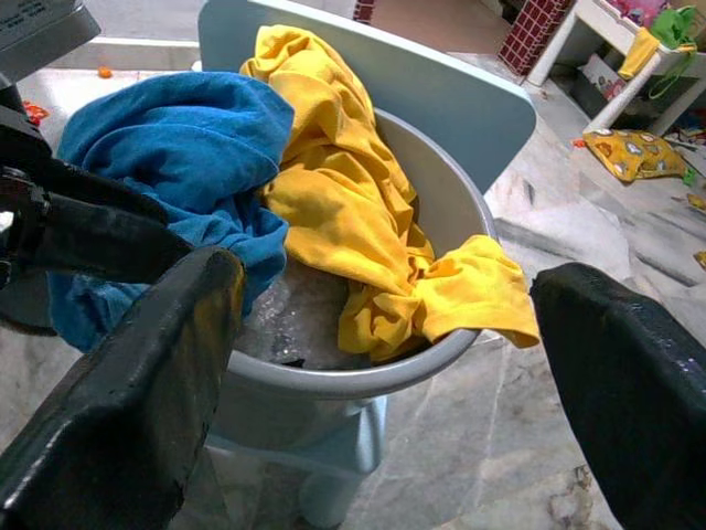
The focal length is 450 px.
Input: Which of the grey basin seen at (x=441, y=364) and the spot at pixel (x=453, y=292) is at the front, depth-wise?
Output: the grey basin seen at (x=441, y=364)
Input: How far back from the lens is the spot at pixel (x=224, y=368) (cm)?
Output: 9.3 centimetres
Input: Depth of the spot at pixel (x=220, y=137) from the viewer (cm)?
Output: 27.6 centimetres
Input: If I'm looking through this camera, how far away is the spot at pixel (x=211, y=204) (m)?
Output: 0.283 metres
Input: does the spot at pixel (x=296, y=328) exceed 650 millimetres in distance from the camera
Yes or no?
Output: no
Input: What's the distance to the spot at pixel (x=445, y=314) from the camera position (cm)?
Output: 35.5 centimetres
